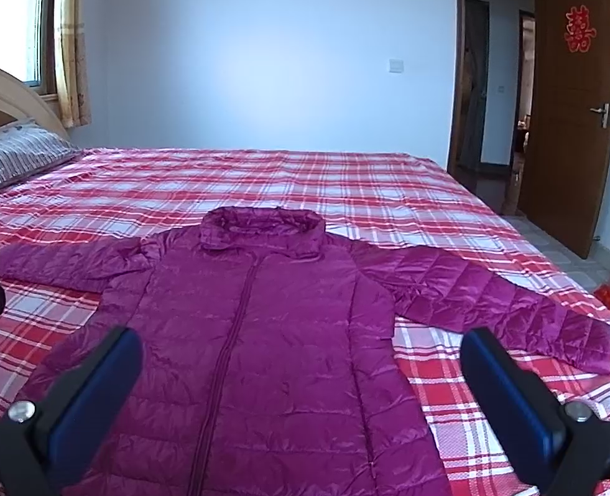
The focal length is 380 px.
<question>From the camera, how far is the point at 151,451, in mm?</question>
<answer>The depth is 200 mm.</answer>
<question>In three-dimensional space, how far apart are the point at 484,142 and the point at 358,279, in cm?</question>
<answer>roughly 368.9 cm</answer>
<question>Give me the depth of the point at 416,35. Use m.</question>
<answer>1.952 m.</answer>
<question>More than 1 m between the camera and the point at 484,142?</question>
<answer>yes</answer>
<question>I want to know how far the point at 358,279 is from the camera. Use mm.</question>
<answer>Around 392 mm.</answer>
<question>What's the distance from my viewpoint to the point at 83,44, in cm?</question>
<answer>I'd say 161.5 cm.</answer>
